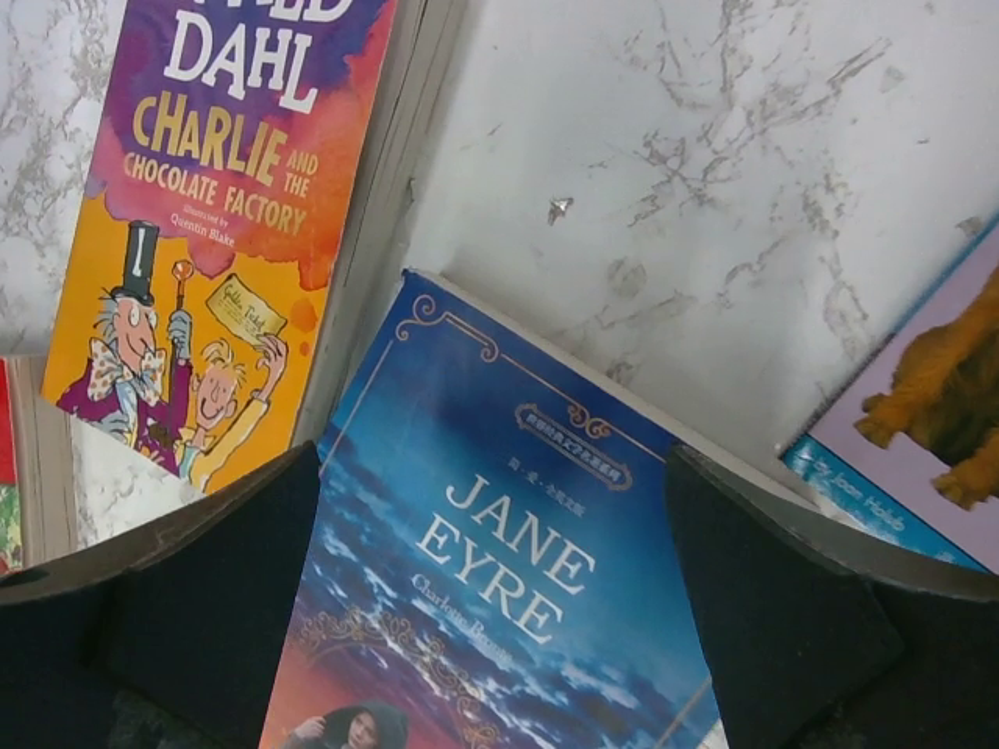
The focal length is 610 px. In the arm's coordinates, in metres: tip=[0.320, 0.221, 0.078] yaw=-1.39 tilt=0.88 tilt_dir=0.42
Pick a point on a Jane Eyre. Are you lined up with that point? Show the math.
Jane Eyre: at (484, 562)
Spot straight below the gripper: (522, 442)
Gap right in the image ≈ -0.013 m
Gap up in the image ≈ -0.037 m
Image right, in the arm's axes = (cos(yaw), sin(yaw)) = (cos(-1.39), sin(-1.39)) = (0.180, -0.984)
Image up, in the arm's axes = (-sin(yaw), cos(yaw)) = (0.984, 0.180)
Move = gap right * image right + gap up * image up = -0.013 * (0.180, -0.984) + (-0.037) * (0.984, 0.180) = (-0.039, 0.006) m
Goal = tip + move = (0.320, 0.221) + (-0.039, 0.006) = (0.281, 0.227) m
Length of the move = sqrt((-0.039)^2 + 0.006^2) = 0.039 m
Lined up (within 0.02 m)? 0.039 >= 0.02, so no
